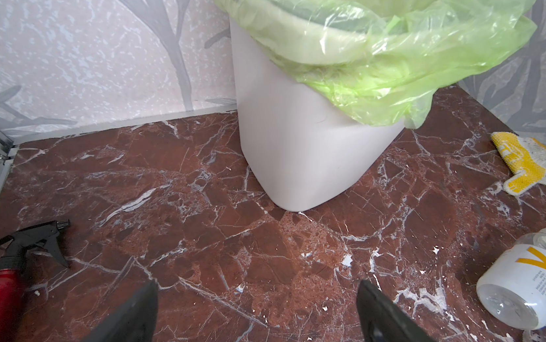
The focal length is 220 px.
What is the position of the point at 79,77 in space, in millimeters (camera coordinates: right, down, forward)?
(-375, -169, 397)

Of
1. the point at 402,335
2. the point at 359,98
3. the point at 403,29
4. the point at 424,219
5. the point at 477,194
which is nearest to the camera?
the point at 402,335

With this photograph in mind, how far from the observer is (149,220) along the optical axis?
35.7cm

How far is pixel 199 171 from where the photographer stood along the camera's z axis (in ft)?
1.38

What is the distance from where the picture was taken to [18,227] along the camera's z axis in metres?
0.33

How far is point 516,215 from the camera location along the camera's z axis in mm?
451

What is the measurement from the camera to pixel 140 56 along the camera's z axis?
40.8cm

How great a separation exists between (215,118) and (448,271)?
506mm

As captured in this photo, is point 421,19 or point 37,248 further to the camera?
point 37,248

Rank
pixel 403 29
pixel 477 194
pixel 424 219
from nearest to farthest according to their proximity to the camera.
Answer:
pixel 403 29, pixel 424 219, pixel 477 194

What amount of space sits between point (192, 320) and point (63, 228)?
244 millimetres

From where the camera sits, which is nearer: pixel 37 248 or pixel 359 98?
pixel 359 98

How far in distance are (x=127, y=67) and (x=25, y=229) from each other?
30.5 centimetres

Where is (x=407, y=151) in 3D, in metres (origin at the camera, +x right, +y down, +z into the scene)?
(0.296, -0.040, 0.513)

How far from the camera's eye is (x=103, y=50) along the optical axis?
14.90 inches

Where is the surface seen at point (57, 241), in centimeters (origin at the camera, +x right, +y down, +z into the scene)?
(-32.2, 9.8, 30.7)

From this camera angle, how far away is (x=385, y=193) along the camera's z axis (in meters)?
0.44

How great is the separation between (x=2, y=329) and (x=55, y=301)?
1.89 inches

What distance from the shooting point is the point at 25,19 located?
311 millimetres

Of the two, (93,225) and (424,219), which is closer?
(93,225)

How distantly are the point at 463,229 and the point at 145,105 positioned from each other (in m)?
0.68

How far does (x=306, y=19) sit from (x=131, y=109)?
0.49 meters

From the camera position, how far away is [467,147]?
541 mm
